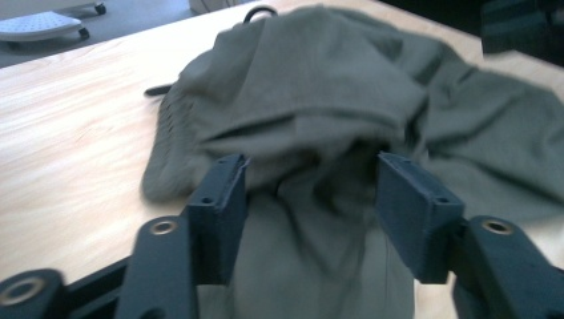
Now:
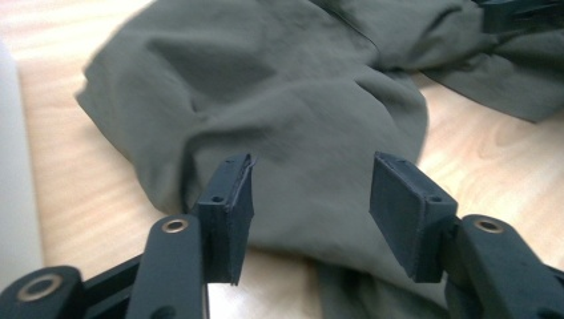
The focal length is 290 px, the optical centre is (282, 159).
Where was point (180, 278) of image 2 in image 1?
on the gripper
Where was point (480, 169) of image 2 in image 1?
hidden
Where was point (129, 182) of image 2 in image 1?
hidden
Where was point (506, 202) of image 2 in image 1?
hidden
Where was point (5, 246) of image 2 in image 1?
out of view
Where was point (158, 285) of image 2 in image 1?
on the gripper
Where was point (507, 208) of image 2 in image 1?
hidden
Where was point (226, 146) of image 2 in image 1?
hidden
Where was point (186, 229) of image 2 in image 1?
on the gripper
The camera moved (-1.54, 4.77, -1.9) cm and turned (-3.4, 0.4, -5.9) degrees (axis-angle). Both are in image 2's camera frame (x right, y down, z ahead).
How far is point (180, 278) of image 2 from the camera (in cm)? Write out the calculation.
Match in image 1: it moves with the camera, so can't triangulate
Depth ≈ 5.3 cm
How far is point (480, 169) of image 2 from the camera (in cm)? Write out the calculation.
Match in image 1: hidden, so can't triangulate
Depth ≈ 24.0 cm
